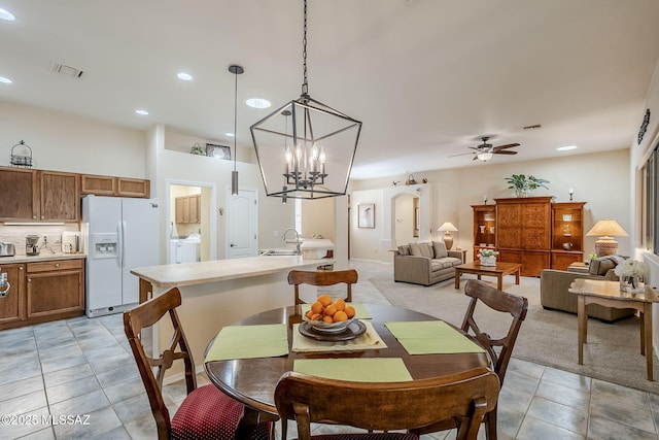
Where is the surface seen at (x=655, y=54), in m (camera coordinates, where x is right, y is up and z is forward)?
(2.92, 1.49, 2.72)

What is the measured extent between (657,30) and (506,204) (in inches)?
208

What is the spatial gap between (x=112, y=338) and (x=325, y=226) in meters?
5.30

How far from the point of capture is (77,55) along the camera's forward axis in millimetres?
2828

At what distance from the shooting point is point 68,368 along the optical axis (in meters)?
2.72

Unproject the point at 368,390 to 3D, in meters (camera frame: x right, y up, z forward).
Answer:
(0.08, -0.37, 0.65)

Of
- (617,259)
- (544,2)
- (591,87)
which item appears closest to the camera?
(544,2)

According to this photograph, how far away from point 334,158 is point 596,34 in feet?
16.4

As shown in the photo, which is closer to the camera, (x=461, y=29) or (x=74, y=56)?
(x=461, y=29)

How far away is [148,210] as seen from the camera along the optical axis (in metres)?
4.70

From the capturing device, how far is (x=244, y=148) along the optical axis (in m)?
6.08

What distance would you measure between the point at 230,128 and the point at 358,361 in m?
4.63

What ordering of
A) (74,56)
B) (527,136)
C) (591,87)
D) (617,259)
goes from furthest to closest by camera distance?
(527,136) > (617,259) > (591,87) > (74,56)

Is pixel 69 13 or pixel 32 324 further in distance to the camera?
pixel 32 324

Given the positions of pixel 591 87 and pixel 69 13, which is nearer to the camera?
pixel 69 13

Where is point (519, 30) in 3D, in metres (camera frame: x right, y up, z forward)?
(1.51, 1.50, 2.40)

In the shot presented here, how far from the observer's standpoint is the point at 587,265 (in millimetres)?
5688

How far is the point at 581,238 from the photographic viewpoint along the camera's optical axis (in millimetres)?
6660

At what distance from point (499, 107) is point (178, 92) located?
403 centimetres

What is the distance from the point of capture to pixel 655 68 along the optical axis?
294 centimetres

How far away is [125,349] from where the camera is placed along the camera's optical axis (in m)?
3.12

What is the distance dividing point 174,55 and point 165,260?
328 centimetres

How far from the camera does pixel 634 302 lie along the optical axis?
8.36 ft
